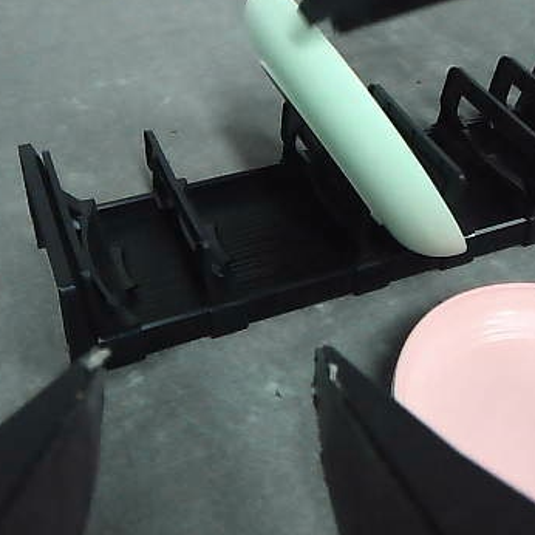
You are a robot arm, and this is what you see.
(1) Am I to the right of the divider, meaning I should slide left? Write 1 for yes and 0 for no.
Solution: 0
(2) What's the forward offset of the divider from the fingertips along the tool axis?
Solution: Approximately 0.318 meters.
